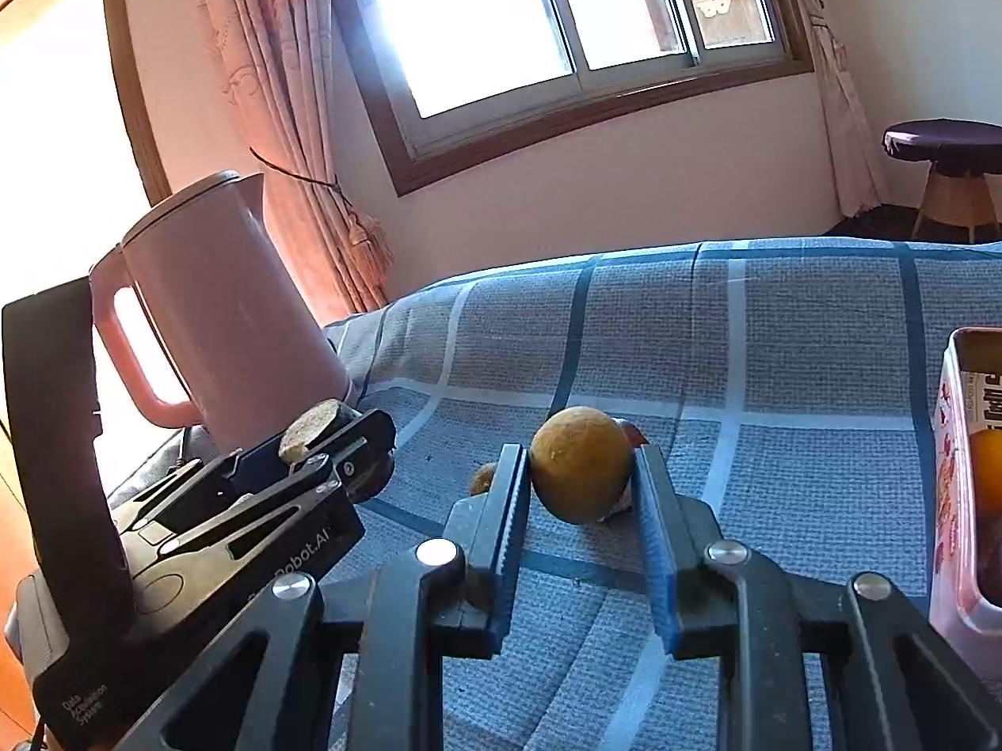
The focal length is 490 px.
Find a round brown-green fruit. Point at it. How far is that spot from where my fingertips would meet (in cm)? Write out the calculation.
Where the fingertips would meet: at (579, 467), depth: about 12.9 cm
Round brown-green fruit: at (581, 454), depth: about 11.3 cm
Forward = object depth - fingertip depth = 11.3 - 12.9 = -1.6 cm
Right of the fingertips: about 0.0 cm
Down from the fingertips: about -0.8 cm
Distance = sqrt(forward^2 + right^2 + down^2) = sqrt((-1.6)^2 + 0.0^2 + (-0.8)^2) = 1.8 cm
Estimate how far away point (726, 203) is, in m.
1.639
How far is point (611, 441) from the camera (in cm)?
11.5
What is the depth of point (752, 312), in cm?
26.8
